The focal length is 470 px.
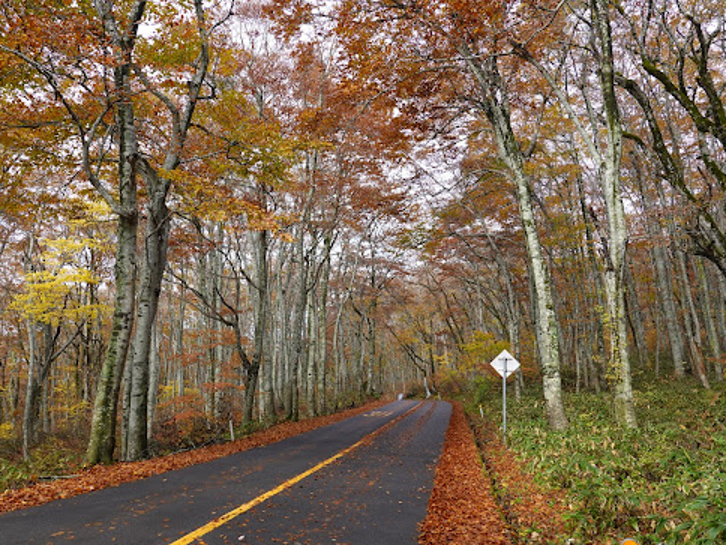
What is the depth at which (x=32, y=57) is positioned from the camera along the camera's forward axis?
310 inches

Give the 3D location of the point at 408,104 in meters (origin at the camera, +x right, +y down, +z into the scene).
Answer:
(1.23, -4.60, 12.74)

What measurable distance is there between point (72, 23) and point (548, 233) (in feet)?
57.4

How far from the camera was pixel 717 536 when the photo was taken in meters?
3.48

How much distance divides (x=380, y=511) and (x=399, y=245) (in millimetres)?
15995

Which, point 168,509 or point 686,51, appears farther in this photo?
point 686,51

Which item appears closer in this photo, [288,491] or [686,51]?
[288,491]

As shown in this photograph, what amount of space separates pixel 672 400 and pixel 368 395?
2423 centimetres

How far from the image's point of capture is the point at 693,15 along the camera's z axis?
10898mm

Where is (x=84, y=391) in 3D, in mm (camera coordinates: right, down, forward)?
(-13053, 5536, 21410)

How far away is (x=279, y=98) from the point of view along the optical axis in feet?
54.7

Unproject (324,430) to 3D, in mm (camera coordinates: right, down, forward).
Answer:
(-1238, 4960, 14866)

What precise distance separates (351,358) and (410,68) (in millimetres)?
40307

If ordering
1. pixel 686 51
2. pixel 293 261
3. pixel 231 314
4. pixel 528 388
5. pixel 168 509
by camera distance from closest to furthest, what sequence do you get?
pixel 168 509, pixel 686 51, pixel 231 314, pixel 293 261, pixel 528 388

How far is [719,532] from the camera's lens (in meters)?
3.42

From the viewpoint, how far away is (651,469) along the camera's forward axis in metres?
6.16

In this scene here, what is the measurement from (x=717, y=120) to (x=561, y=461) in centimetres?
951

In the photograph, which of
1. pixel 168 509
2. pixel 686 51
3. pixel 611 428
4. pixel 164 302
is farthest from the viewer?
pixel 164 302

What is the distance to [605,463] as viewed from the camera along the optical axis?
21.0ft

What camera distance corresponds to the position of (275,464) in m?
8.31

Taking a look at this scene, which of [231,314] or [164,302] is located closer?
[231,314]

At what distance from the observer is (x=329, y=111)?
46.8 feet

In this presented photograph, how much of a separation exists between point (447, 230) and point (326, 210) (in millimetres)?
5206
